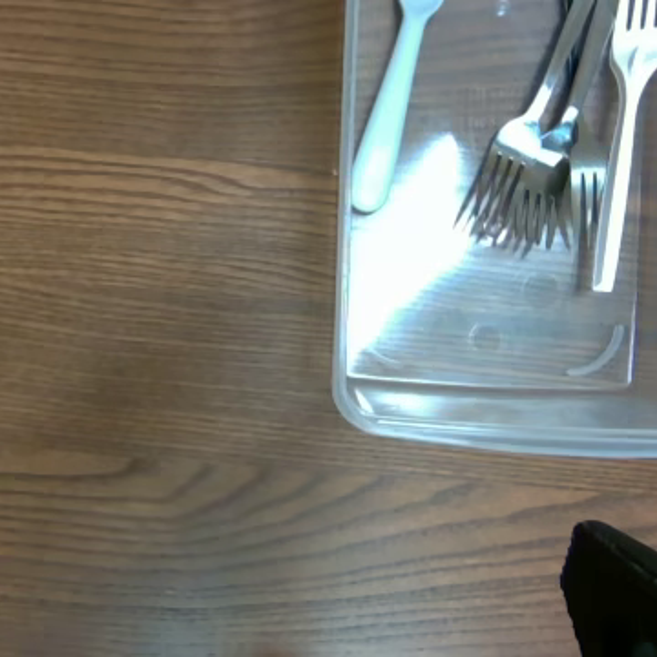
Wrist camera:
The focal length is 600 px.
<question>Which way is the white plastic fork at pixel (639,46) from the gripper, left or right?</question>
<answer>right</answer>
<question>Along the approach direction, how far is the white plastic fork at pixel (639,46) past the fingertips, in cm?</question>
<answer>27.0</answer>
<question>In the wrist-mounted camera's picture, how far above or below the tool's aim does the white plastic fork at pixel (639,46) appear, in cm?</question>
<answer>up 7.1</answer>
